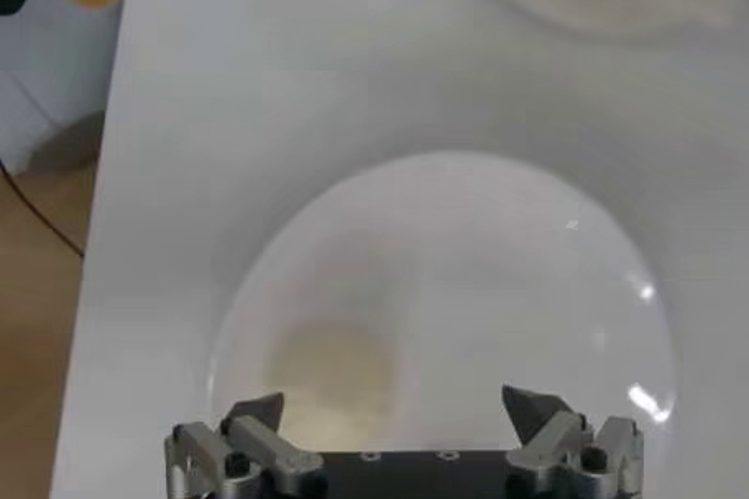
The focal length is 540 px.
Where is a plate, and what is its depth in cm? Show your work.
Pixel: (500, 279)
Edge pixels: (239, 289), (666, 322)
Span in pixels = sqrt((666 - 239)**2 + (322 - 289)**2) = 428 px
True span ~ 28.8 cm
Depth = focal length * true span / span in pixels = 540 * 28.8 / 428 = 36.3 cm
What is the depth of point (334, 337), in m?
0.347
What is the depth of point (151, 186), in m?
0.326
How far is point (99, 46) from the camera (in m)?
0.810
